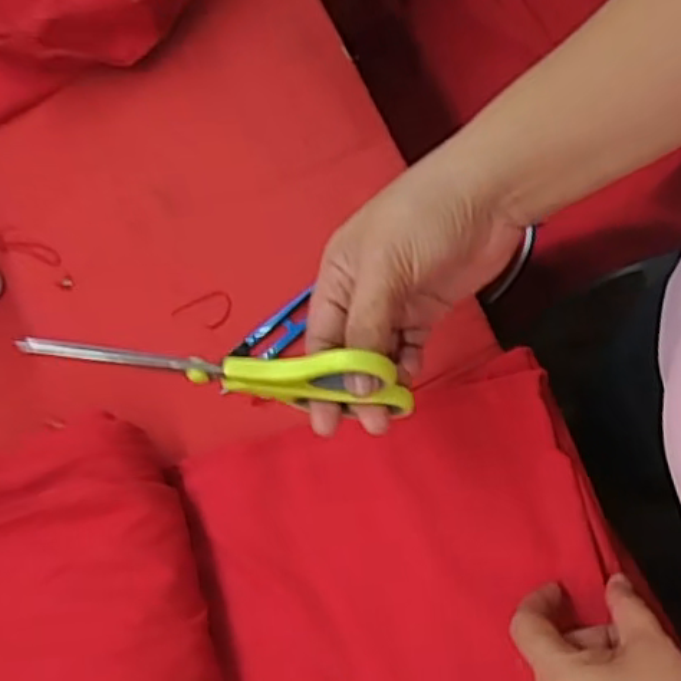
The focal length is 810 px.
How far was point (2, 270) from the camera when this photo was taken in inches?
24.63

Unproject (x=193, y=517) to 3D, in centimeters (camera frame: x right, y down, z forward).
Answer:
(-9.4, 11.4, 52.1)

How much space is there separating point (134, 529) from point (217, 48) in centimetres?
38.6

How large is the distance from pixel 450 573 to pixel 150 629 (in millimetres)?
180

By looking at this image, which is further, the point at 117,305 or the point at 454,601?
the point at 117,305

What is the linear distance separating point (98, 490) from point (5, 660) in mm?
101

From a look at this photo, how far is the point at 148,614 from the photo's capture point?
44.6 cm

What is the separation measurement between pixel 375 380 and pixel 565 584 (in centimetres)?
19.5

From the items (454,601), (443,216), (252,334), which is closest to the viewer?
(443,216)

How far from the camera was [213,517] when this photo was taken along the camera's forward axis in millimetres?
521

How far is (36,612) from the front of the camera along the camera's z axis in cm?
44.3

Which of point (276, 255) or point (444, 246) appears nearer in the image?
point (444, 246)

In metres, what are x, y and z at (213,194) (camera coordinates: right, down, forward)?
(-0.090, -0.102, 0.618)

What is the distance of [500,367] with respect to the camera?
52.5cm

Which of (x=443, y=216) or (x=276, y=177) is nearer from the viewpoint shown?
(x=443, y=216)

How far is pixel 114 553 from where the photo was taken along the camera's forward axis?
0.46 m

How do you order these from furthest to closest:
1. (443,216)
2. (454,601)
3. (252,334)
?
(252,334) → (454,601) → (443,216)

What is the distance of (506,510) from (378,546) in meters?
0.08

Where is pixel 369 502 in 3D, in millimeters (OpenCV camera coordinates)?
(19, 103, 509)

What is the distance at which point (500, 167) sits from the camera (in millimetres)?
394

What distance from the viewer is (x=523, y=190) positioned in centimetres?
40.2

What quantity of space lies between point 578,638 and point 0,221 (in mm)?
498

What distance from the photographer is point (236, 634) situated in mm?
489
